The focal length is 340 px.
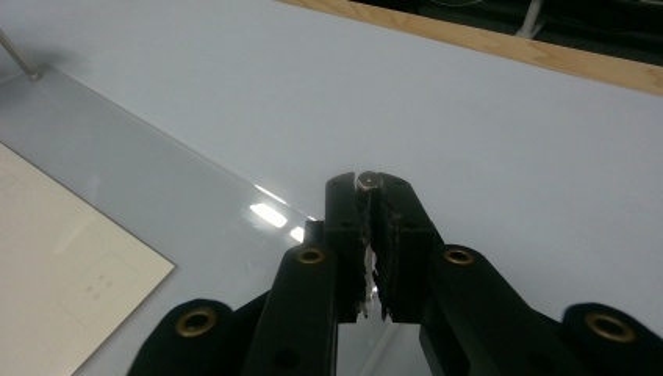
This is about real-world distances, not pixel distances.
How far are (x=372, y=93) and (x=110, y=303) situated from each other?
18.1cm

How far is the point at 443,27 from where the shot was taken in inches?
11.88

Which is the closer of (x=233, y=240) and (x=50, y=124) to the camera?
(x=233, y=240)

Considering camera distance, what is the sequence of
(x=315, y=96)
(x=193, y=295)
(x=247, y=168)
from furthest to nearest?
(x=315, y=96)
(x=247, y=168)
(x=193, y=295)

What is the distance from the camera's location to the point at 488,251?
144mm

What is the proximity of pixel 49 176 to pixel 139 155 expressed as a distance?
0.05 metres

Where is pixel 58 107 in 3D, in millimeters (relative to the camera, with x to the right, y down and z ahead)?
(-193, -57, 239)

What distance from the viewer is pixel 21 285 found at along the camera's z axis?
5.94 inches

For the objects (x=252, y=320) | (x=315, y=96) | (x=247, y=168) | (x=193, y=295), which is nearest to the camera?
(x=252, y=320)

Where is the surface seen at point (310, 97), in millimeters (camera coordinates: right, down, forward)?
(-13, -59, 223)

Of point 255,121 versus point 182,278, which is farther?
point 255,121

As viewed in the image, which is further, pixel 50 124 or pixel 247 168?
pixel 50 124

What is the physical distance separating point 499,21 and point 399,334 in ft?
5.84

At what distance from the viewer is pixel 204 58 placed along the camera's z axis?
0.877 ft

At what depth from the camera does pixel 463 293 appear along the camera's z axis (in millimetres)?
61

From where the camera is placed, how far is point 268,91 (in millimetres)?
231

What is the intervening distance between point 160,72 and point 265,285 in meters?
0.20

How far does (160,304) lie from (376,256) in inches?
3.97

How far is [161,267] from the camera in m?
0.15

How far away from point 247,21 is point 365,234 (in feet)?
0.94

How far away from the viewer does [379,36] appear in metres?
0.27

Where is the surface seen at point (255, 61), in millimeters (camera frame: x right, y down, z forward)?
(-57, -95, 257)

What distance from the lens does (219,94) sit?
234 millimetres
